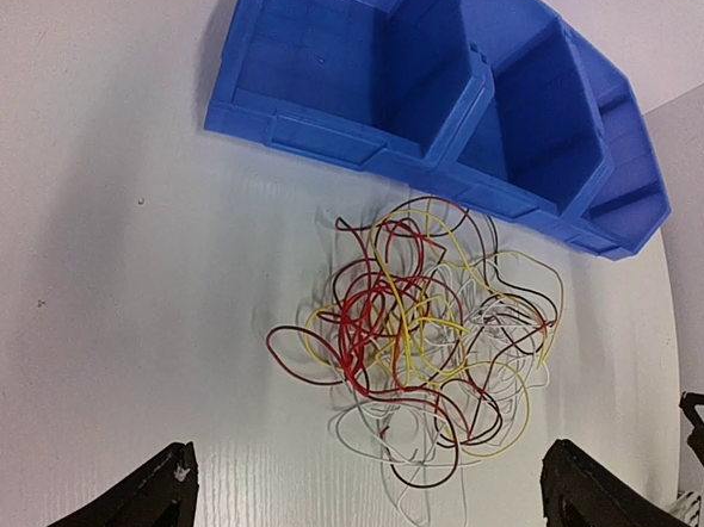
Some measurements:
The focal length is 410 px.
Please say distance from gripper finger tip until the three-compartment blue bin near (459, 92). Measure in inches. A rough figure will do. 9 inches
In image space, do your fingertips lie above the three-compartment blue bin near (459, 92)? no
